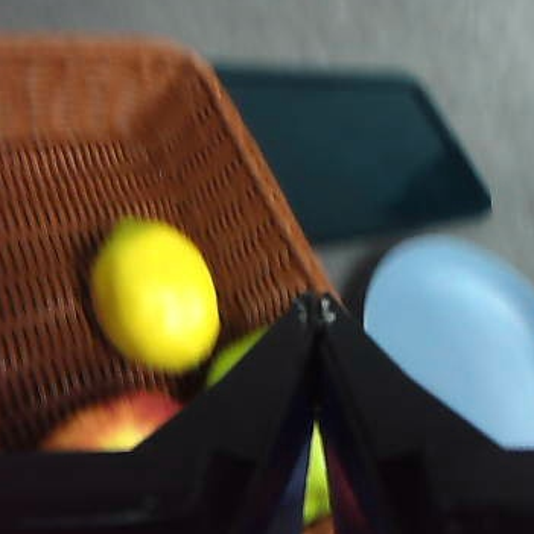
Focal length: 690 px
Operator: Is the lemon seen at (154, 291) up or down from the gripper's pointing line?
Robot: Down.
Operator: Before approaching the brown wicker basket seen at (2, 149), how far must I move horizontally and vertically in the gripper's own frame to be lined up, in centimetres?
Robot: Left: 17.0 cm, then down: 4.6 cm.
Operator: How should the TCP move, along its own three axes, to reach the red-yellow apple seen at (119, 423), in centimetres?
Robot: Left: 7.3 cm, then down: 10.4 cm, then forward: 9.4 cm.
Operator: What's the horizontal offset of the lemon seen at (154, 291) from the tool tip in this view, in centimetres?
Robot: Left: 7.3 cm.
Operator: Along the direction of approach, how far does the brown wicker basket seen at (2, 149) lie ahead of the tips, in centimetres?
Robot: 24.3 cm.
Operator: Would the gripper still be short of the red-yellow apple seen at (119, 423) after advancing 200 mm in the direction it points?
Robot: No.
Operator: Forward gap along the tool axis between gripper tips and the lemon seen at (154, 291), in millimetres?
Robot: 160 mm.
